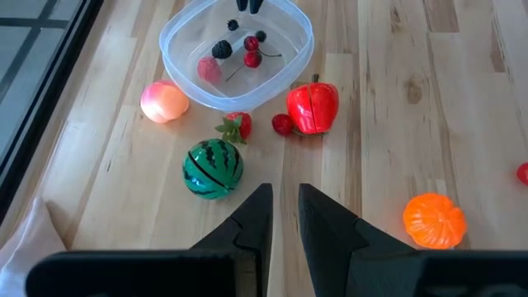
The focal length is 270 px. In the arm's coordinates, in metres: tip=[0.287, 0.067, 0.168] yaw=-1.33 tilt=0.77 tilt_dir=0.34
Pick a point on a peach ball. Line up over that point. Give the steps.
Peach ball: at (163, 101)
Going straight down, the gripper lands at: (293, 240)
Error right in the image ≈ -0.141 m
Error up in the image ≈ 0.150 m
Image right, in the arm's axes = (cos(yaw), sin(yaw)) = (cos(-1.33), sin(-1.33)) = (0.238, -0.971)
Image up, in the arm's axes = (-sin(yaw), cos(yaw)) = (0.971, 0.238)
Move = error right × image right + error up × image up = -0.141 × (0.238, -0.971) + 0.150 × (0.971, 0.238) = (0.112, 0.173) m
Goal = tip + move = (0.287, 0.067) + (0.112, 0.173) = (0.399, 0.240) m
Distance to move = √(0.112² + 0.173²) = 0.206 m
Lined up before moving (within 0.02 m)? 0.206 ≥ 0.02, so no
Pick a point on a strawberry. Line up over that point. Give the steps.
Strawberry: at (237, 126)
Going straight down, the gripper lands at: (293, 240)
Error right in the image ≈ -0.057 m
Error up in the image ≈ 0.120 m
Image right, in the arm's axes = (cos(yaw), sin(yaw)) = (cos(-1.33), sin(-1.33)) = (0.238, -0.971)
Image up, in the arm's axes = (-sin(yaw), cos(yaw)) = (0.971, 0.238)
Move = error right × image right + error up × image up = -0.057 × (0.238, -0.971) + 0.120 × (0.971, 0.238) = (0.103, 0.084) m
Goal = tip + move = (0.287, 0.067) + (0.103, 0.084) = (0.390, 0.151) m
Distance to move = √(0.103² + 0.084²) = 0.133 m
Lined up before moving (within 0.02 m)? 0.133 ≥ 0.02, so no
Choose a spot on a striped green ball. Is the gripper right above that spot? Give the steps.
Striped green ball: at (213, 167)
Going straight down, the gripper lands at: (293, 240)
Error right in the image ≈ -0.072 m
Error up in the image ≈ 0.061 m
Image right, in the arm's axes = (cos(yaw), sin(yaw)) = (cos(-1.33), sin(-1.33)) = (0.238, -0.971)
Image up, in the arm's axes = (-sin(yaw), cos(yaw)) = (0.971, 0.238)
Move = error right × image right + error up × image up = -0.072 × (0.238, -0.971) + 0.061 × (0.971, 0.238) = (0.042, 0.084) m
Goal = tip + move = (0.287, 0.067) + (0.042, 0.084) = (0.329, 0.151) m
Distance to move = √(0.042² + 0.084²) = 0.094 m
Lined up (within 0.02 m)? 0.094 ≥ 0.02, so no
